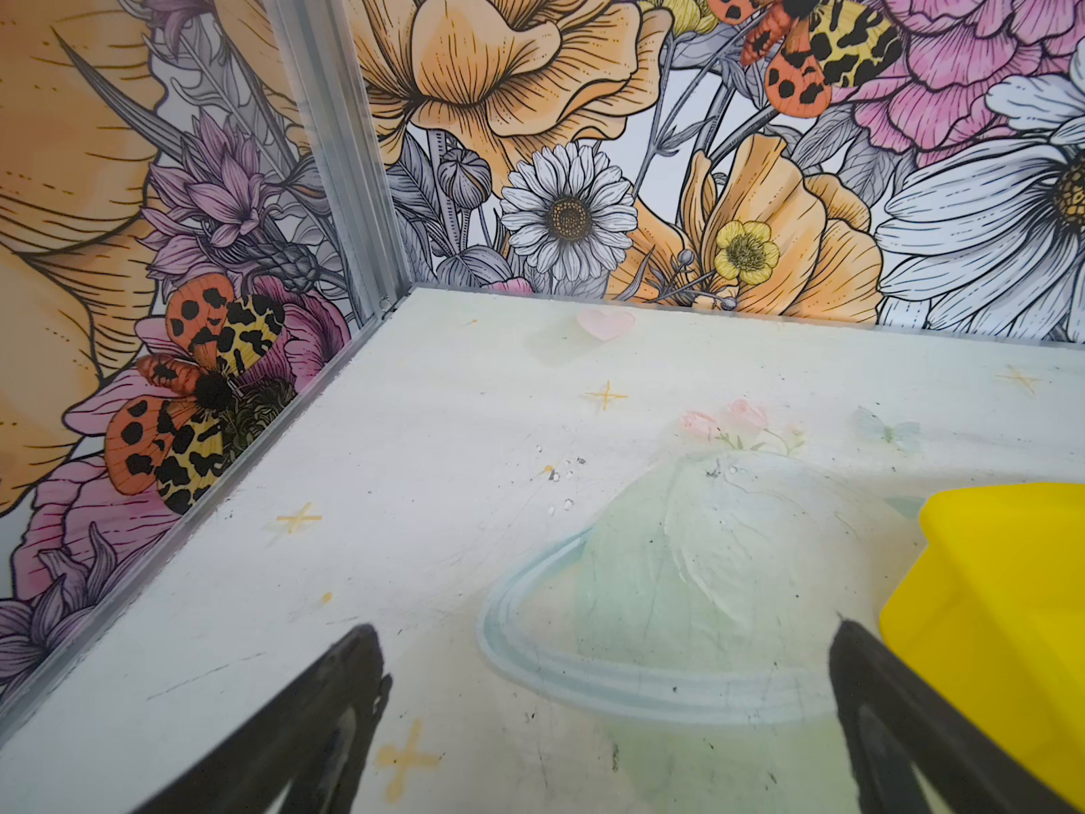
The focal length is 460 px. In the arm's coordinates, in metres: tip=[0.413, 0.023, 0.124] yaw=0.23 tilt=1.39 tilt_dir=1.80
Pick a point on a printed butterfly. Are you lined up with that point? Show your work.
Printed butterfly: at (165, 439)
Where the gripper would land, going straight down: below the picture
Error right in the picture ≈ -0.271 m
Error up in the picture ≈ 0.170 m
Picture right, in the arm's axes = (cos(yaw), sin(yaw)) = (cos(0.23), sin(0.23)) = (0.974, 0.228)
Picture up, in the arm's axes = (-sin(yaw), cos(yaw)) = (-0.228, 0.974)
Move = error right * picture right + error up * picture up = -0.271 * (0.974, 0.228) + 0.170 * (-0.228, 0.974) = (-0.303, 0.104) m
New position = tip + move = (0.413, 0.023) + (-0.303, 0.104) = (0.110, 0.127) m
Length of the move = sqrt((-0.303)^2 + 0.104^2) = 0.320 m
Lined up (within 0.02 m)? 0.320 >= 0.02, so no
